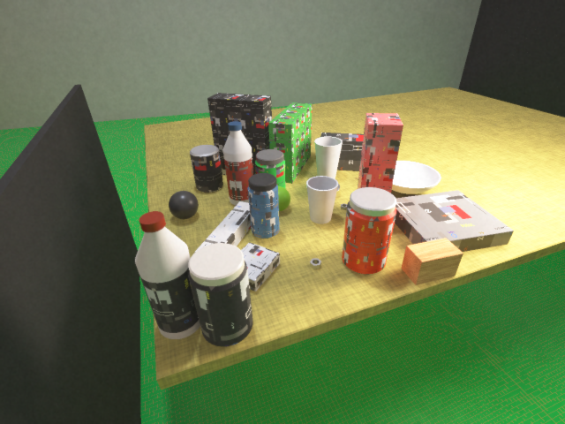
What's the range from the camera to the box seen at [449, 221]? Tell me briefly. About 26.5 inches from the camera.
Estimate the camera's range to the cup seen at [321, 198]. Tell me briefly. 27.2 inches from the camera.
Which of the jar seen at [368, 230] and the surface at [561, 141] is the camera farther from? Tell me briefly. That would be the surface at [561, 141].
camera to the block seen at [431, 261] distance pls
Tell me briefly. About 21.6 inches from the camera.
Depth estimate for the surface at [226, 314], please. Tell me briefly. Looks like 17.2 inches.
nearer the camera? the surface at [434, 299] or the surface at [335, 152]
Tell me briefly. Looks like the surface at [335, 152].
